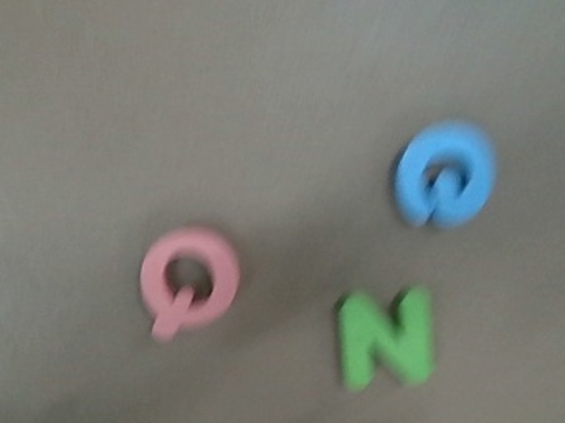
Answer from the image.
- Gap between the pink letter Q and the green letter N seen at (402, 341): 0.035 m
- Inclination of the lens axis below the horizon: 85 deg
